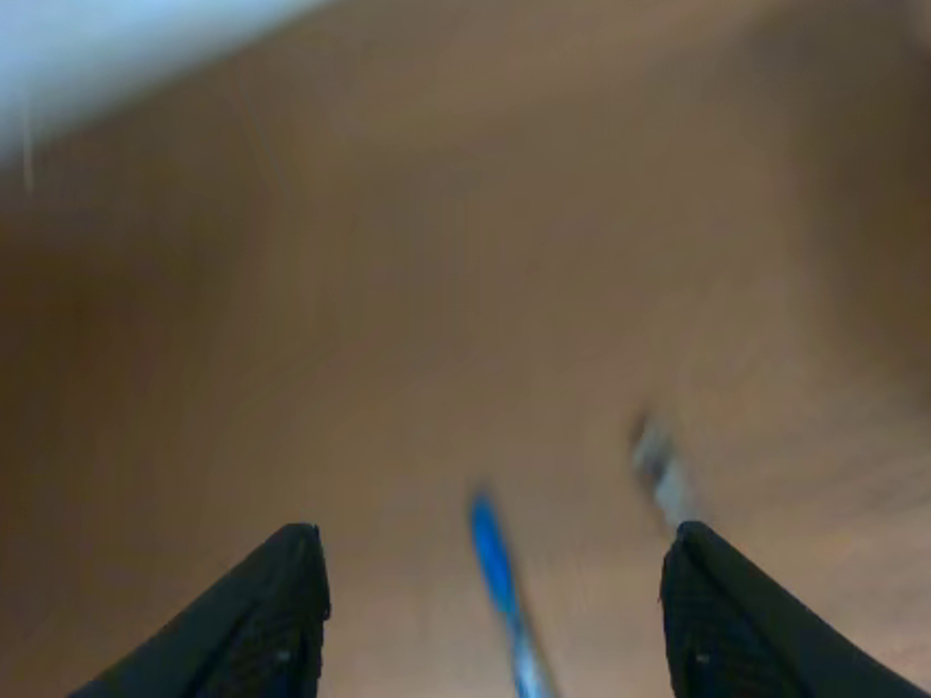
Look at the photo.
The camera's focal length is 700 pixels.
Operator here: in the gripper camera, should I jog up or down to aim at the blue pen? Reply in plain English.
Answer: For the fingers to point right at the blue pen, the wrist-cam view says move down.
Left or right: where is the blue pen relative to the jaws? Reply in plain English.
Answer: Relative to the gripper, the blue pen is on the right.
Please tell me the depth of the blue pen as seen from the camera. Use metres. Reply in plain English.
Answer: The camera sees the blue pen at a depth of 0.374 m.
